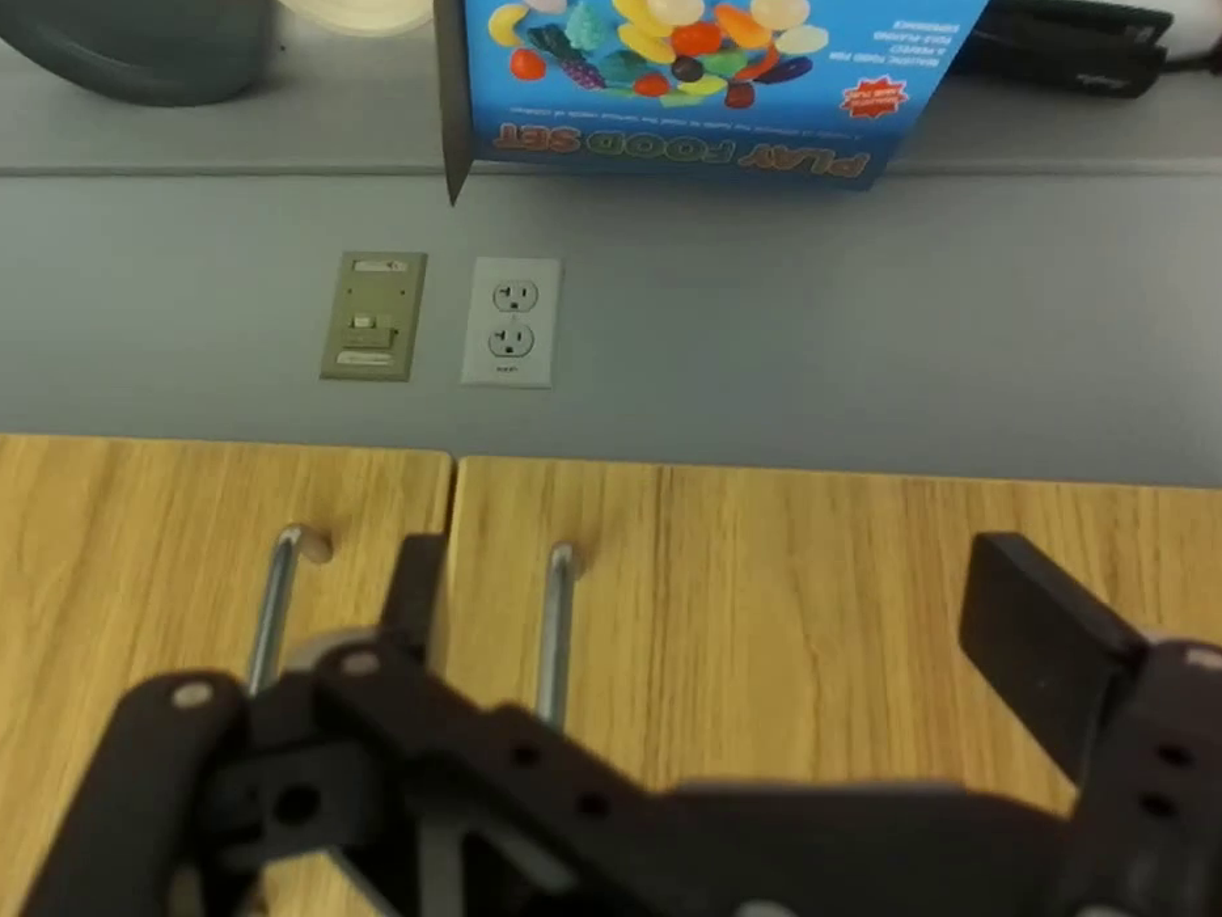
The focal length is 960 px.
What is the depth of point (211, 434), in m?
0.731
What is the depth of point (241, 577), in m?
0.292
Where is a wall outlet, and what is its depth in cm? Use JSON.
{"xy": [518, 283], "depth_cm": 74.8}
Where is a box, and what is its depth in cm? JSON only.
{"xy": [727, 74], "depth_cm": 57.8}
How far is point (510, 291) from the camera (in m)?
0.745
